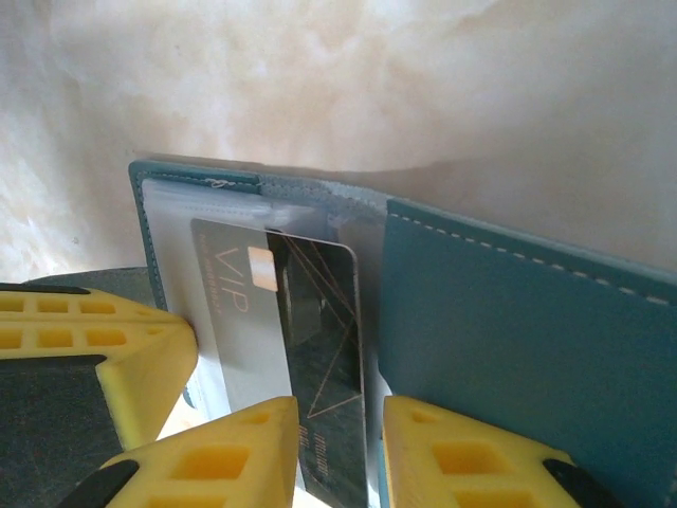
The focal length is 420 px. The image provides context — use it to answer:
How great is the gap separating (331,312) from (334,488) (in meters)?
0.054

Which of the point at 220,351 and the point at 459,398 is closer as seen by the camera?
the point at 459,398

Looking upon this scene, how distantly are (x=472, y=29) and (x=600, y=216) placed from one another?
4.0 centimetres

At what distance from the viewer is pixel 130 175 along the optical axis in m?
0.142

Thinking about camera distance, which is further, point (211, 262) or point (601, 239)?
point (211, 262)

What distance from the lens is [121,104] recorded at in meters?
0.135

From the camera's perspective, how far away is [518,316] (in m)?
0.065

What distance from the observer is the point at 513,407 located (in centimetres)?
7.0

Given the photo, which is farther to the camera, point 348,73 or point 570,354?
point 348,73

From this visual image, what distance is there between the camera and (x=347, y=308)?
0.298 ft

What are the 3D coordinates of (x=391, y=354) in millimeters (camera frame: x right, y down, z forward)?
(11, 20, 88)

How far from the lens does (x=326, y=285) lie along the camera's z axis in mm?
92

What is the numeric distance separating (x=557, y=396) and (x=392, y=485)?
0.036 meters

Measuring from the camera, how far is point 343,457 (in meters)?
0.106

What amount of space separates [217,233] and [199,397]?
78 mm

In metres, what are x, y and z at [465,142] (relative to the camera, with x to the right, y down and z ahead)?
(0.025, -0.022, 0.080)

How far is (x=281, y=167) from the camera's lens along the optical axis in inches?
4.24

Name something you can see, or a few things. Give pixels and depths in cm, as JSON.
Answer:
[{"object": "dark card", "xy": [323, 318], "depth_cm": 9.6}]
